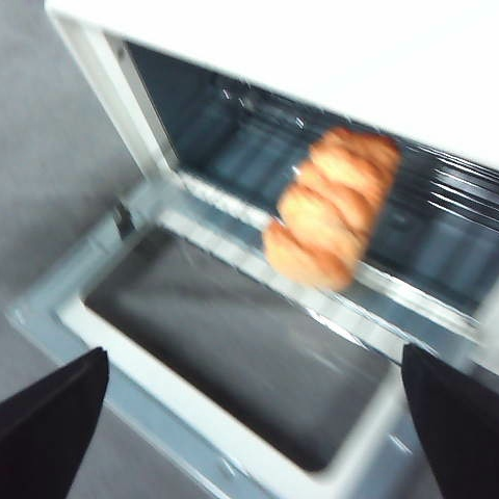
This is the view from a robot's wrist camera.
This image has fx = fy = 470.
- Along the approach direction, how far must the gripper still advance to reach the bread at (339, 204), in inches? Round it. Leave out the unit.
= 6
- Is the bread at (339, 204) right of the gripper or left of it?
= right
